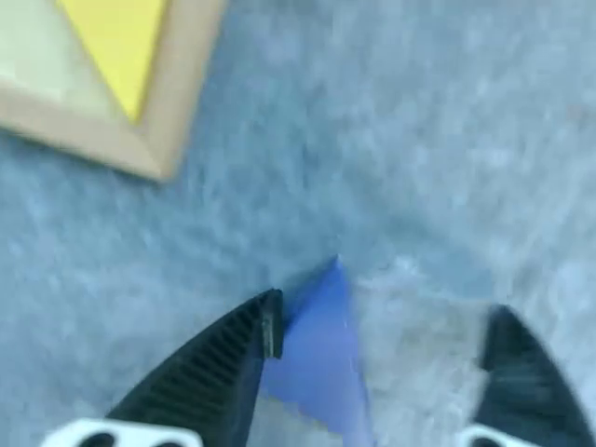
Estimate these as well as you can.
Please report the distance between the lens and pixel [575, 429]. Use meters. 0.076 m.
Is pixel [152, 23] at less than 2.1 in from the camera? Nope.
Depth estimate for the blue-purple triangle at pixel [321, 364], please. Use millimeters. 118 mm.
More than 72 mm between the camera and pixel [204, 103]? Yep.
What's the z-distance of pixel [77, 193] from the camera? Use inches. 4.4 in.
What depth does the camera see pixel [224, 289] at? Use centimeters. 12.1 cm.
